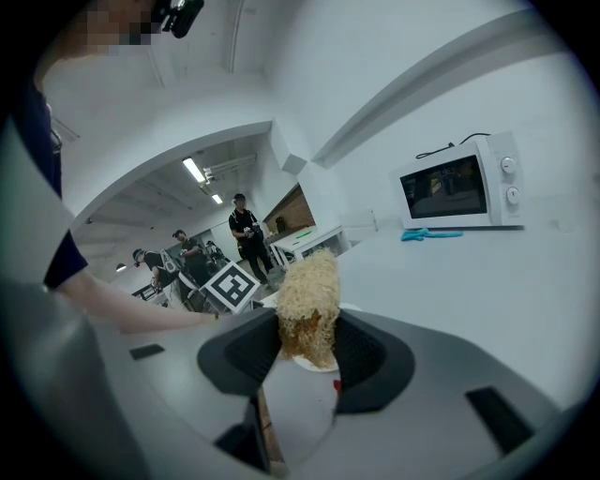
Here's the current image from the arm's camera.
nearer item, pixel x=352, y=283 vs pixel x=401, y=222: pixel x=352, y=283
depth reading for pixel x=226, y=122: 45.8 in
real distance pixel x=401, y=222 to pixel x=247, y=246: 97.4 in
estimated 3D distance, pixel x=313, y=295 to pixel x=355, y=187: 52.6 in
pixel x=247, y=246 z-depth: 99.8 in
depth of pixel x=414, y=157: 26.4 in
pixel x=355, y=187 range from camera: 48.6 in
